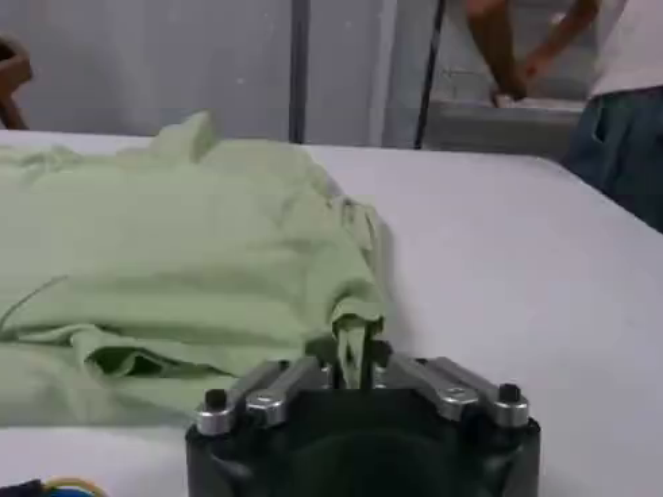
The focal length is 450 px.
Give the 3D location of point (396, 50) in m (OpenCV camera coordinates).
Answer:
(0.190, -0.577, 1.311)

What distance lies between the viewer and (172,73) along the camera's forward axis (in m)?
1.653

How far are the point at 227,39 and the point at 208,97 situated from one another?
0.223 metres

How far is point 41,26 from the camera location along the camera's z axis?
1552mm

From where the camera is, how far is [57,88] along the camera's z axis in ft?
5.460

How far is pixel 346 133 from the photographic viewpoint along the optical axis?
5.896 ft

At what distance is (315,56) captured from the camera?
1.636 metres

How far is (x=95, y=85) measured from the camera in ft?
5.466

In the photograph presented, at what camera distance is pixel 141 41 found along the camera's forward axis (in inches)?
62.58

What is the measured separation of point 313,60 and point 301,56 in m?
0.046

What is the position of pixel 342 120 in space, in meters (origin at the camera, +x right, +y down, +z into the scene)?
(0.043, -0.500, 1.768)

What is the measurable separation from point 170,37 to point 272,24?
36.0 cm

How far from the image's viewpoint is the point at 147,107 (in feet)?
5.632

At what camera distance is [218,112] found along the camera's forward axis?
1.741 m

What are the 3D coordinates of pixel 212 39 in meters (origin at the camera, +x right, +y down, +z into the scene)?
(-0.422, -0.739, 1.599)
